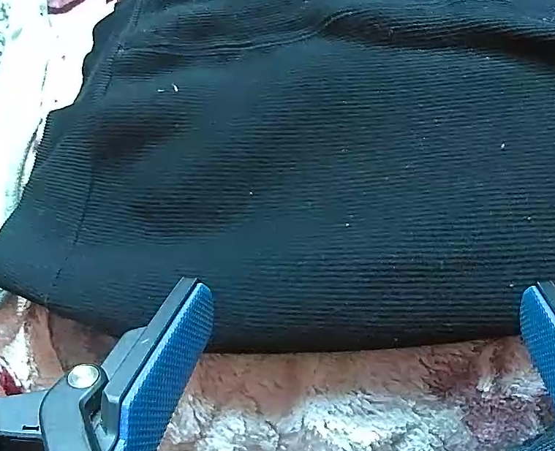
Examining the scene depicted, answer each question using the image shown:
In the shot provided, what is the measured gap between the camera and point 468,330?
124 millimetres

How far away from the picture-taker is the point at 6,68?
0.966ft

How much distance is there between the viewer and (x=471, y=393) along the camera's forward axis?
0.442ft

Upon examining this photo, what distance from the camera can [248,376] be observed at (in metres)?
0.165

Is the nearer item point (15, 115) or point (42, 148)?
point (42, 148)

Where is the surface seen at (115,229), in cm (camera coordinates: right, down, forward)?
(-6.7, 0.3, 17.7)

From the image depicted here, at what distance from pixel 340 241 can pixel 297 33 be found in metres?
0.094

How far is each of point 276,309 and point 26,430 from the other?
3.47 inches

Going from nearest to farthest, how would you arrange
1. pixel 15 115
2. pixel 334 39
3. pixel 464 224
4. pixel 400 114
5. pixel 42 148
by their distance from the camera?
1. pixel 464 224
2. pixel 400 114
3. pixel 334 39
4. pixel 42 148
5. pixel 15 115

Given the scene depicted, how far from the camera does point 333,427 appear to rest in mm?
152

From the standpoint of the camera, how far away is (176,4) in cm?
20.6

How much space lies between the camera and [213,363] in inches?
6.71

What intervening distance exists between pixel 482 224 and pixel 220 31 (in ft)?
0.463

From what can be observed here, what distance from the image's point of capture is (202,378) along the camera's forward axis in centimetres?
17.2

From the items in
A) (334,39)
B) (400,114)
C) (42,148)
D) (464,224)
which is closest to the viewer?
(464,224)

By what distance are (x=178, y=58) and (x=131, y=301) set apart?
0.108 m

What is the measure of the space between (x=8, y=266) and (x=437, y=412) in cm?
18.6

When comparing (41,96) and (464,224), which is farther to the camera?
(41,96)

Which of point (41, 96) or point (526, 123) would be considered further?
point (41, 96)

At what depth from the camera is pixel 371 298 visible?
0.133 m

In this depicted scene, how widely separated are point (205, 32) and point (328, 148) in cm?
8.9

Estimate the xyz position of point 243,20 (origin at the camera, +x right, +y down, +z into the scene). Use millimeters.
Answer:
(-18, -92, 190)

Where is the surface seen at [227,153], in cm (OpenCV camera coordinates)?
(-1.9, -2.6, 16.7)
